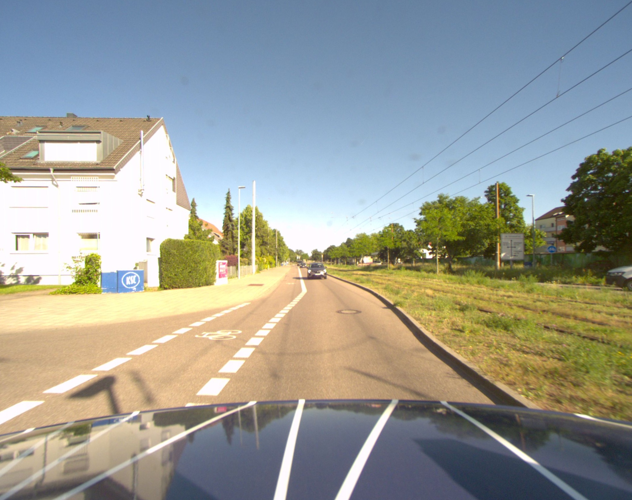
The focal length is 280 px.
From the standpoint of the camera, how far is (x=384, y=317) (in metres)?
9.11

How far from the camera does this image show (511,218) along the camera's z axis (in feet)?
123

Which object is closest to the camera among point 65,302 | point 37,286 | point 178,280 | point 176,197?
point 65,302

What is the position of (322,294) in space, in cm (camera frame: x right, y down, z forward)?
(30, 263, 1621)

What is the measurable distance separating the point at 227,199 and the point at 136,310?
32696mm

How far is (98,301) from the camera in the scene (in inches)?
423

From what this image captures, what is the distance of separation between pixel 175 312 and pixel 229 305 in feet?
7.76

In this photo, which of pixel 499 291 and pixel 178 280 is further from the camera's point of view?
pixel 499 291

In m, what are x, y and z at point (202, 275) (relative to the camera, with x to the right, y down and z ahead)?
(-6.59, 1.50, 15.54)

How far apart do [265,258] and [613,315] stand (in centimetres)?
4390

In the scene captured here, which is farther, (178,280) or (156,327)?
(178,280)

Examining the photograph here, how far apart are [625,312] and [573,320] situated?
3391 millimetres

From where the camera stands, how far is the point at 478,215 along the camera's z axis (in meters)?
34.9

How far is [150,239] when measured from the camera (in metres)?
19.3

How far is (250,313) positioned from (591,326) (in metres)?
9.56

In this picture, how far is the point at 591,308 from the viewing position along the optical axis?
1113cm

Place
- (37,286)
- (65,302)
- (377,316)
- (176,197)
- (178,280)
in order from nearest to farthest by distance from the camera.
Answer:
(377,316), (65,302), (178,280), (37,286), (176,197)

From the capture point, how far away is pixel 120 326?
24.2 feet

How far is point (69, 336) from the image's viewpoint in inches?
247

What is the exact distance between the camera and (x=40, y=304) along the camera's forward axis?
9782mm

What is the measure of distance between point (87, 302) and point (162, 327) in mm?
6128

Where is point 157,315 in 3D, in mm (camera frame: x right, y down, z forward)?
(-5292, 2174, 8778)

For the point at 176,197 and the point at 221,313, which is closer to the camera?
the point at 221,313
